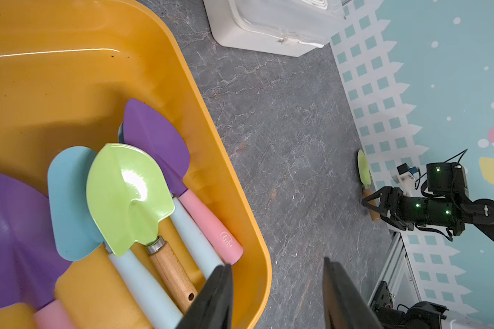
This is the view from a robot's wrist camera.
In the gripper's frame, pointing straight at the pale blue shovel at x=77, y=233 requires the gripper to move down.
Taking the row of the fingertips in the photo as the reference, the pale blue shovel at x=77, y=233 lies above it.
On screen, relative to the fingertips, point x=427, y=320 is lower.
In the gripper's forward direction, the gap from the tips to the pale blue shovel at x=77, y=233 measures 99 millimeters.
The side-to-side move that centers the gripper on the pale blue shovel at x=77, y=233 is 177 millimeters left.
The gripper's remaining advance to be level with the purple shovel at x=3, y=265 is 69 millimeters.
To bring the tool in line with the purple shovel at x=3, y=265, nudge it left.
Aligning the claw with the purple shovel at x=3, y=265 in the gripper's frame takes 213 millimeters left and 81 millimeters down.
